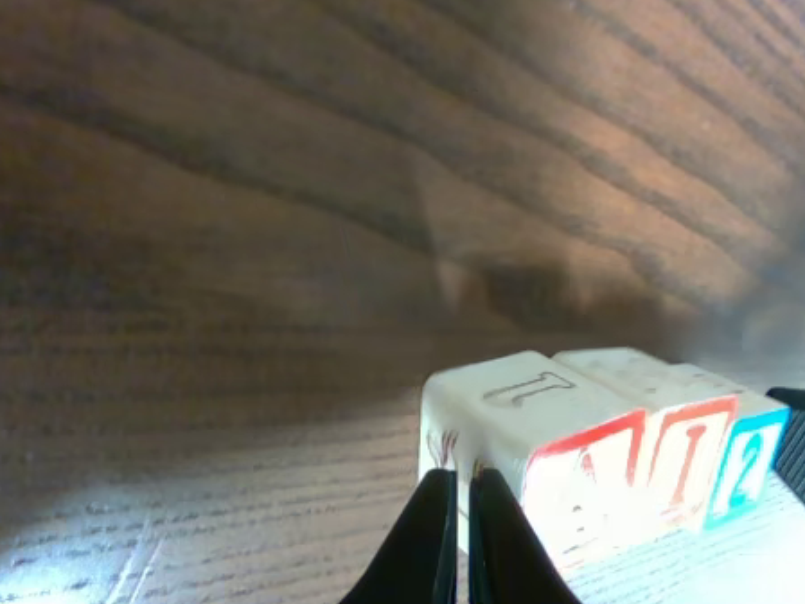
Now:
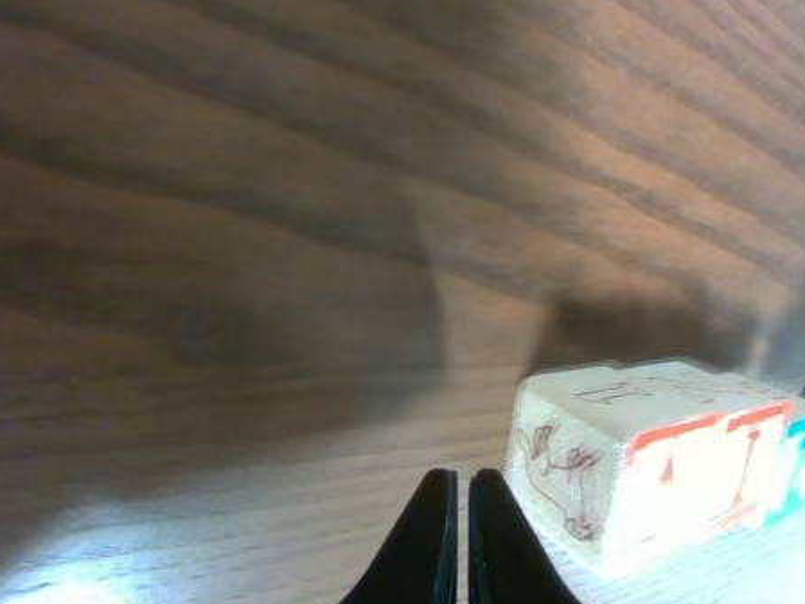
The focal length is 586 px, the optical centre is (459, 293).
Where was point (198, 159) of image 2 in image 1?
[9, 46]
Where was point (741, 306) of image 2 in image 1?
[696, 288]
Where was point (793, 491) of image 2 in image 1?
[740, 493]
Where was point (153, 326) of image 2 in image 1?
out of view
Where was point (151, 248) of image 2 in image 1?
out of view
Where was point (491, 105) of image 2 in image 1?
[408, 26]
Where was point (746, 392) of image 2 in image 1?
[693, 378]
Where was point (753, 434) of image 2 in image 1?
[696, 429]
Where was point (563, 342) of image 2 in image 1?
[492, 312]
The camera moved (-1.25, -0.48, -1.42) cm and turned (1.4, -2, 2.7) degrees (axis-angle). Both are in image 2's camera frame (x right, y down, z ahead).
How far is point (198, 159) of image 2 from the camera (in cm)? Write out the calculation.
In image 1: (9, 46)
Lens distortion: small
With the camera's turn undone = (9, 46) rotated by (-1.4, 2, -2.7) degrees = (34, 89)
Shift in x = 34 - 198 = -164 px
Pixels from centre = 34 - 459 = -425 px
Depth = (focal length · move right - pixels from centre · move ahead) / shift = (586 · (-1.25) - (-425) · (-1.42)) / (-164) = (-732.5 - 603.5) / (-164) = -1336 / (-164) = 8.1 cm
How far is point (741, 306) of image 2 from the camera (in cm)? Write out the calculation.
In image 1: (696, 288)
Lens distortion: small
With the camera's turn undone = (696, 288) rotated by (-1.4, 2, -2.7) degrees = (720, 291)
Shift in x = 720 - 741 = -21 px
Pixels from centre = 720 - 459 = 261 px
Depth = (focal length · move right - pixels from centre · move ahead) / shift = (586 · (-1.25) - 261 · (-1.42)) / (-21) = (-732.5 - (-370.62)) / (-21) = -361.88 / (-21) = 17.2 cm
